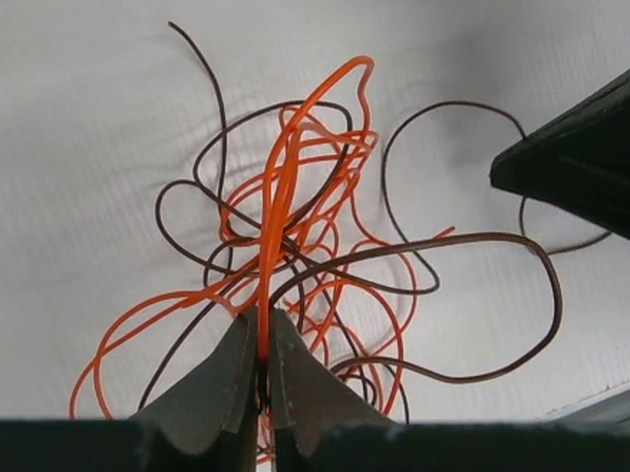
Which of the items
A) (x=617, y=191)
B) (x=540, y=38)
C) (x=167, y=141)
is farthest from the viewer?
(x=540, y=38)

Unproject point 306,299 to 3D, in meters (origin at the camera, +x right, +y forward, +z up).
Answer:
(-0.006, 0.270, -0.031)

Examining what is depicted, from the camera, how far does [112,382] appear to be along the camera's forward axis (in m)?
0.249

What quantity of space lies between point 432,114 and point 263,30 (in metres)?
0.090

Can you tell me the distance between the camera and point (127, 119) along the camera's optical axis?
9.39 inches

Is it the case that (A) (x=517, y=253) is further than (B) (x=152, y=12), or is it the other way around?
(A) (x=517, y=253)

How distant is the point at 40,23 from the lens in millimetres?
225

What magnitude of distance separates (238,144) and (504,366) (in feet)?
0.606

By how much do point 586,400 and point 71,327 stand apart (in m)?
0.282

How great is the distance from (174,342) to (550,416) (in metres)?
0.216

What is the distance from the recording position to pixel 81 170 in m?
0.235

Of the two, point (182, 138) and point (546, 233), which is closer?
point (182, 138)

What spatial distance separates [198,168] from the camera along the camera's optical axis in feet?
0.819

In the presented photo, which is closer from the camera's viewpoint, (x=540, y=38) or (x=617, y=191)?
(x=617, y=191)

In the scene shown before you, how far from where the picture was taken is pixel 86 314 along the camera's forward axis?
0.242 meters

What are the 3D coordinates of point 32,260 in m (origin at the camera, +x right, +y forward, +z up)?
(-0.124, 0.233, -0.011)

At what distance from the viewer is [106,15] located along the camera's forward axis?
232 millimetres

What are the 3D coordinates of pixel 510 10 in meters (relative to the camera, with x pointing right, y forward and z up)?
(0.093, 0.286, 0.109)

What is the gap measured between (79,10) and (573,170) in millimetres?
210

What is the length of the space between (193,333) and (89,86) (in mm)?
119

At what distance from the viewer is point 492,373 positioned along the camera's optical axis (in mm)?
307

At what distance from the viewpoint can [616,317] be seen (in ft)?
1.073

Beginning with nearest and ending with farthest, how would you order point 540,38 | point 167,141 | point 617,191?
point 617,191 < point 167,141 < point 540,38
